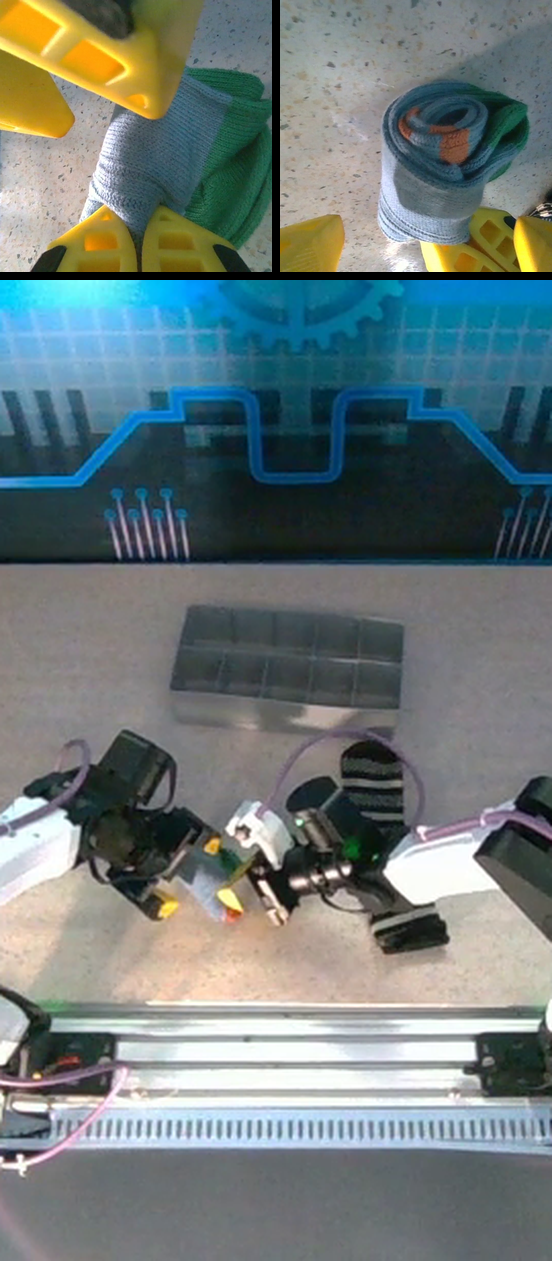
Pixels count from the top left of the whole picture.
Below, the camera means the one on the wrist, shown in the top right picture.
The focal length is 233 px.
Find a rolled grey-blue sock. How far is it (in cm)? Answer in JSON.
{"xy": [443, 162], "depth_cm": 9.0}
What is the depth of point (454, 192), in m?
0.09
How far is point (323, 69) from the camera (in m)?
0.09
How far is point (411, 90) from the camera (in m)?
0.11
